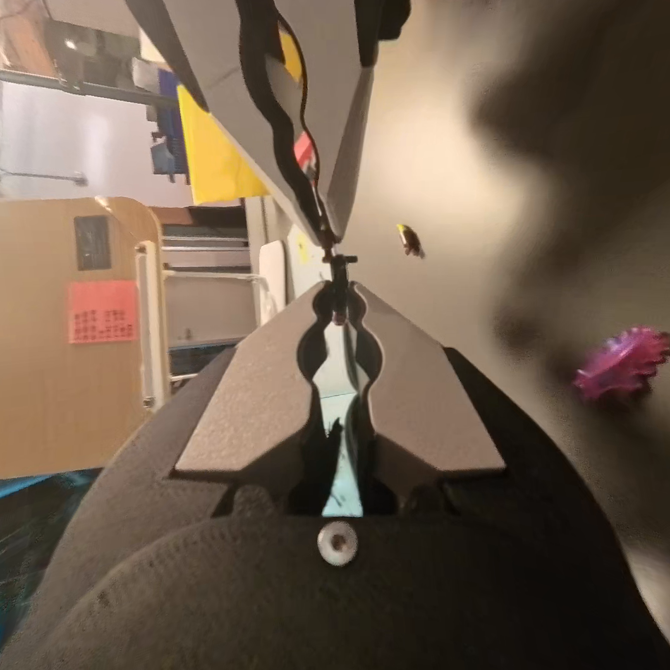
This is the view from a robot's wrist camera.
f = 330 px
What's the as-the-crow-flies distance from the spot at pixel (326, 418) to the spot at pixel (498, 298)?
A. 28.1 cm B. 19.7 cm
B
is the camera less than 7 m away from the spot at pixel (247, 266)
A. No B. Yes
B
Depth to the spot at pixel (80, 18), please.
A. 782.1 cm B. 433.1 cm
B
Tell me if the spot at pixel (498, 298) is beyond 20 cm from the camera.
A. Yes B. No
B
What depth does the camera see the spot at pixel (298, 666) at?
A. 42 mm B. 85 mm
A
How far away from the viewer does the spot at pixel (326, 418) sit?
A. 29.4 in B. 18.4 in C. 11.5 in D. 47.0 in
C
